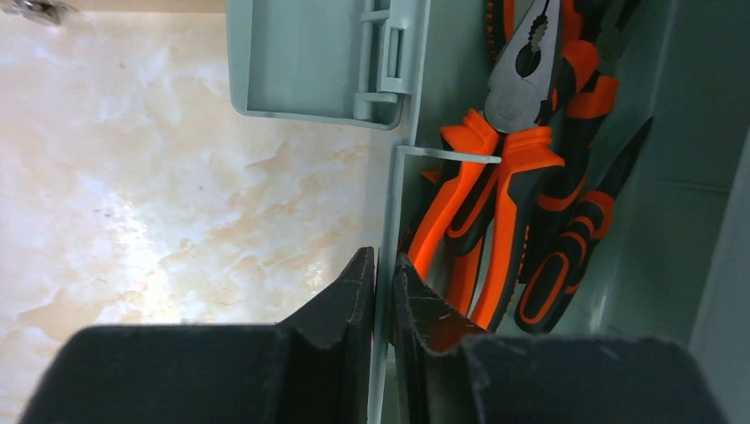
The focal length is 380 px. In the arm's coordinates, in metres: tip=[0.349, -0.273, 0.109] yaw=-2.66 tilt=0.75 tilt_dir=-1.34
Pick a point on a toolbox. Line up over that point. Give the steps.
Toolbox: at (373, 64)
Where the gripper would land: (348, 221)
Offset right in the picture ≈ -0.005 m, ignoring height (the point only appears right of the landing spot because of the viewpoint)
Offset up in the picture ≈ 0.072 m
Picture right, in the arm's axes = (cos(yaw), sin(yaw)) = (cos(-2.66), sin(-2.66)) = (-0.886, -0.463)
Picture up, in the arm's axes = (-sin(yaw), cos(yaw)) = (0.463, -0.886)
Move = offset right * picture right + offset up * picture up = -0.005 * (-0.886, -0.463) + 0.072 * (0.463, -0.886) = (0.038, -0.061) m
Goal = tip + move = (0.349, -0.273) + (0.038, -0.061) = (0.387, -0.334) m
Distance to move = sqrt(0.038^2 + (-0.061)^2) = 0.072 m
Lined up before the move (within 0.02 m)? 0.072 >= 0.02, so no
